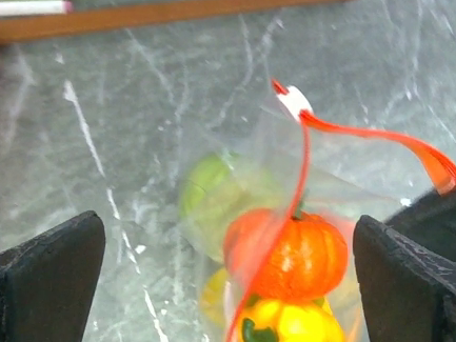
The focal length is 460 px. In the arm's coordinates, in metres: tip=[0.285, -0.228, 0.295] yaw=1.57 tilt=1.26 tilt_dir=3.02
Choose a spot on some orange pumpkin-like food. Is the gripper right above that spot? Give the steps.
Orange pumpkin-like food: at (300, 275)
Where the gripper would land: (123, 291)
Error right in the picture ≈ 0.083 m
Error up in the picture ≈ -0.001 m
Picture right, in the arm's axes = (cos(yaw), sin(yaw)) = (cos(1.57), sin(1.57)) = (0.001, 1.000)
Picture up, in the arm's axes = (-sin(yaw), cos(yaw)) = (-1.000, 0.001)
Move = error right × picture right + error up × picture up = 0.083 × (0.001, 1.000) + (-0.001) × (-1.000, 0.001) = (0.001, 0.083) m
New position = tip + move = (0.285, -0.228) + (0.001, 0.083) = (0.286, -0.145) m
Length of the move = √(0.001² + 0.083²) = 0.083 m
Lined up (within 0.02 m)? 0.083 ≥ 0.02, so no
